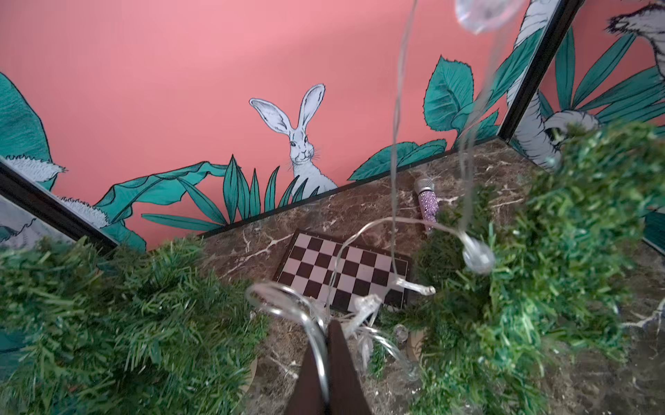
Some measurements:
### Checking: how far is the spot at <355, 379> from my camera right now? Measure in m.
0.065 m.

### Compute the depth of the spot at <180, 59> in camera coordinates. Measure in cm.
40.9 cm.

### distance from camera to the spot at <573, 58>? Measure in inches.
22.4 in.

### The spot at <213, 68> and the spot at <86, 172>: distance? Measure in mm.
334 mm.

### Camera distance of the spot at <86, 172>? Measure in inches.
18.7 in.

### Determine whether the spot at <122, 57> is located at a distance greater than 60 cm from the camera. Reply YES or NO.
NO.

